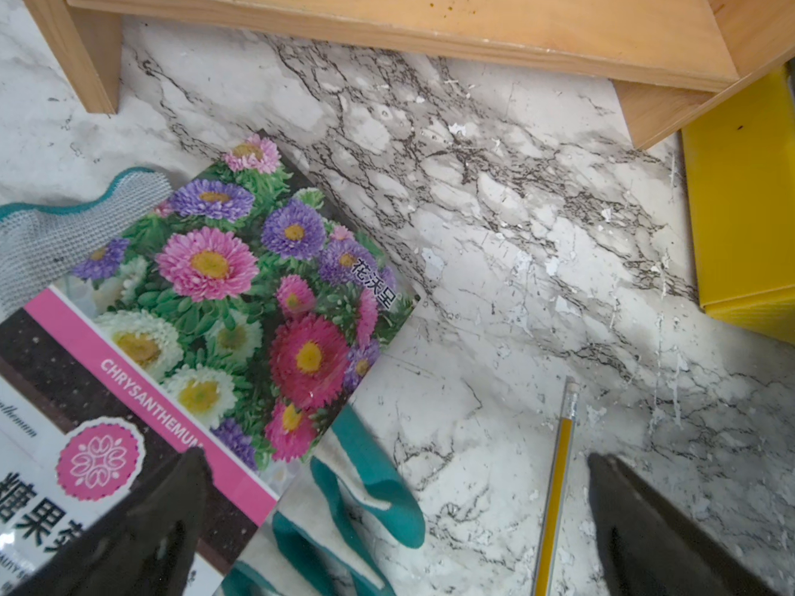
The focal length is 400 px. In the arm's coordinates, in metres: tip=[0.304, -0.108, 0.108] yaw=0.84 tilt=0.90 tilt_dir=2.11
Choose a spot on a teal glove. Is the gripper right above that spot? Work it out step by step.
Teal glove: pixel (278, 563)
Where the gripper would land: (326, 450)
Error right in the picture ≈ -0.015 m
Error up in the picture ≈ -0.034 m
Picture right, in the arm's axes = (cos(yaw), sin(yaw)) = (cos(0.84), sin(0.84)) = (0.667, 0.745)
Picture up, in the arm's axes = (-sin(yaw), cos(yaw)) = (-0.745, 0.667)
Move = error right · picture right + error up · picture up = -0.015 · (0.667, 0.745) + (-0.034) · (-0.745, 0.667) = (0.015, -0.034) m
Goal = tip + move = (0.304, -0.108) + (0.015, -0.034) = (0.319, -0.142) m
Length of the move = √(0.015² + (-0.034)²) = 0.037 m
Lined up (within 0.02 m)? 0.037 ≥ 0.02, so no
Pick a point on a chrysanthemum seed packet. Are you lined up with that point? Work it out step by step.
Chrysanthemum seed packet: pixel (210, 336)
Where the gripper would land: (326, 450)
Error right in the picture ≈ -0.050 m
Error up in the picture ≈ 0.039 m
Picture right, in the arm's axes = (cos(yaw), sin(yaw)) = (cos(0.84), sin(0.84)) = (0.667, 0.745)
Picture up, in the arm's axes = (-sin(yaw), cos(yaw)) = (-0.745, 0.667)
Move = error right · picture right + error up · picture up = -0.050 · (0.667, 0.745) + 0.039 · (-0.745, 0.667) = (-0.062, -0.011) m
Goal = tip + move = (0.304, -0.108) + (-0.062, -0.011) = (0.242, -0.119) m
Length of the move = √((-0.062)² + (-0.011)²) = 0.063 m
Lined up (within 0.02 m)? 0.063 ≥ 0.02, so no
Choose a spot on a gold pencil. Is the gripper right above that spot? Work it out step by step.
Gold pencil: pixel (569, 411)
Where the gripper would land: (326, 450)
Error right in the picture ≈ 0.137 m
Error up in the picture ≈ 0.014 m
Picture right, in the arm's axes = (cos(yaw), sin(yaw)) = (cos(0.84), sin(0.84)) = (0.667, 0.745)
Picture up, in the arm's axes = (-sin(yaw), cos(yaw)) = (-0.745, 0.667)
Move = error right · picture right + error up · picture up = 0.137 · (0.667, 0.745) + 0.014 · (-0.745, 0.667) = (0.081, 0.111) m
Goal = tip + move = (0.304, -0.108) + (0.081, 0.111) = (0.385, 0.003) m
Length of the move = √(0.081² + 0.111²) = 0.137 m
Lined up (within 0.02 m)? 0.137 ≥ 0.02, so no
